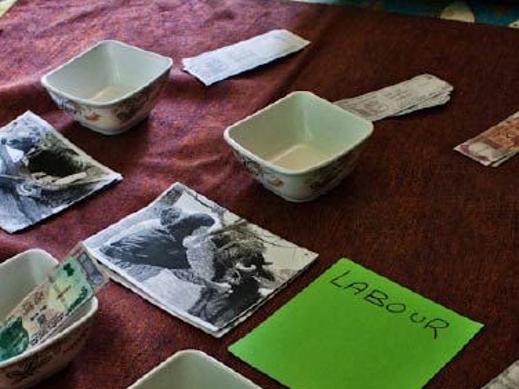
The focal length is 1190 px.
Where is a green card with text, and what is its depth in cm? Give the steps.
Location: (356, 344)
Edge pixels: (229, 349), (481, 327)
Size in pixels = √((481 - 229)² + (349 - 327)²) = 253 px
Actual size ≈ 21.4 cm
Depth = focal length · actual size / size in pixels = 1190 · 21.4 / 253 = 100.7 cm
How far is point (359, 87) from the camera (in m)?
1.34
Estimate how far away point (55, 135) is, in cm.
129.6
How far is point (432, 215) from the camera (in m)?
1.13
